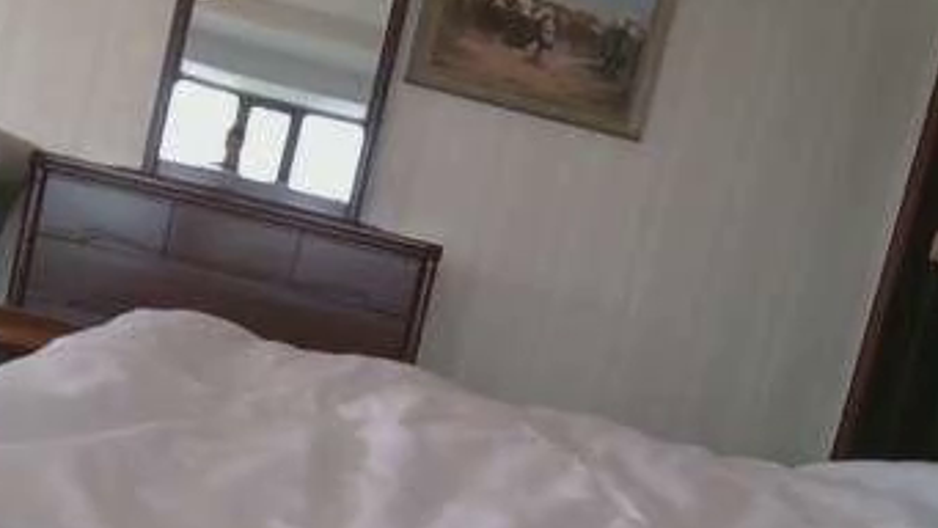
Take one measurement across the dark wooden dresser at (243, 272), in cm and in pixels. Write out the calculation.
Physical span ~ 112.9 cm
Opposite edges: (23, 231), (424, 306)
Span in the image = sqrt((424 - 23)**2 + (306 - 231)**2) = 408 px
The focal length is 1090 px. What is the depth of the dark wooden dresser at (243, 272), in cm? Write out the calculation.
Depth = focal length * physical span / span in the image = 1090 * 112.9 / 408 = 301.6 cm
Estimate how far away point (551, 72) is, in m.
3.561
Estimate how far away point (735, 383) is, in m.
3.763
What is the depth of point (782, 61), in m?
3.645
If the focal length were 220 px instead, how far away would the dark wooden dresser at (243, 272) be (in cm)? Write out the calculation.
Depth = focal length * physical span / span in the image = 220 * 112.9 / 408 = 60.9 cm
